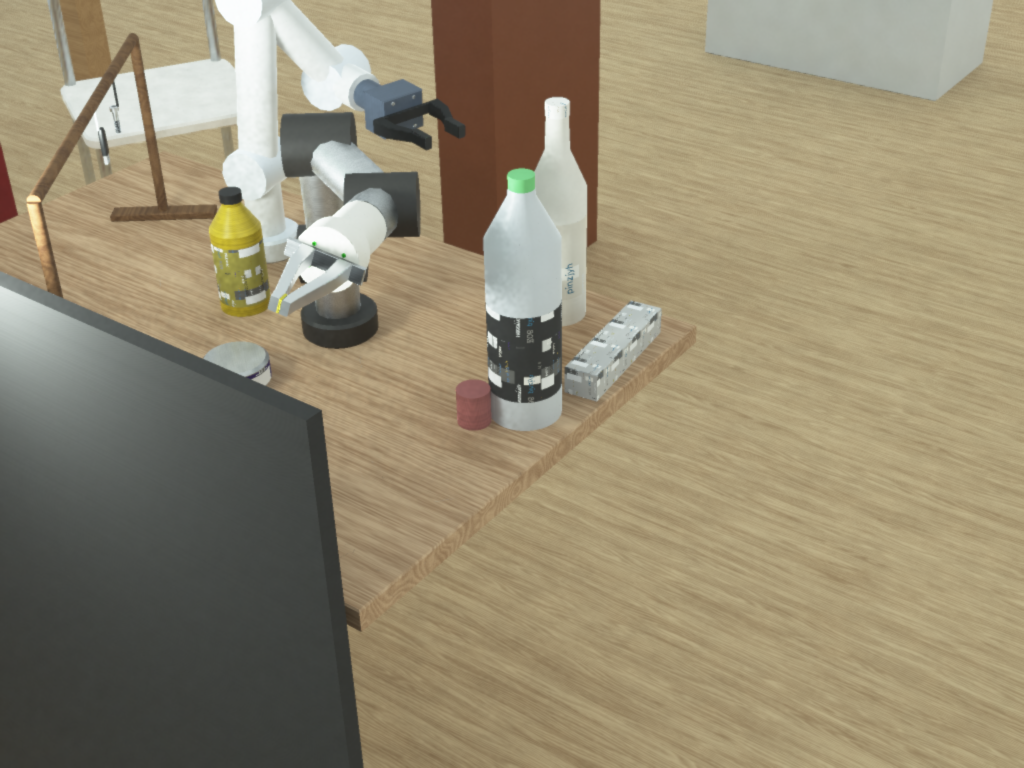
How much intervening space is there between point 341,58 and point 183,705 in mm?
911

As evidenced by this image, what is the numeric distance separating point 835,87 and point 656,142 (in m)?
0.778

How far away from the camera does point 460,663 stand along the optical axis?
2.368 metres

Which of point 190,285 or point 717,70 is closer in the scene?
point 190,285

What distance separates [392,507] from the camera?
1497 mm

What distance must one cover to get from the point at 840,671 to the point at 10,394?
147.8 centimetres

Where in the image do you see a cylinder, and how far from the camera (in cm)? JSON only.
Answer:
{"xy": [473, 404], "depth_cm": 159.7}

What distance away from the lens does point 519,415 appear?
160.3cm

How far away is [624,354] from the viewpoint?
170.3cm

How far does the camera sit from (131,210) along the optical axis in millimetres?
2113

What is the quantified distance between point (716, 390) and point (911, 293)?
69.1 cm

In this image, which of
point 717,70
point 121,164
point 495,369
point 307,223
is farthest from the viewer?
point 717,70

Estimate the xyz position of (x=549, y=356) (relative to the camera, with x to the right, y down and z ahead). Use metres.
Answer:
(0.043, -0.032, 1.570)

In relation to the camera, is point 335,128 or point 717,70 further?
point 717,70

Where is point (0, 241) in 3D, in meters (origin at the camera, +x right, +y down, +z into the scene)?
(-0.775, -0.216, 2.059)

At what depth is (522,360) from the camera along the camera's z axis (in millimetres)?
1560

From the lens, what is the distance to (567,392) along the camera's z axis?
1679mm

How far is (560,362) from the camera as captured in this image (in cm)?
159.9
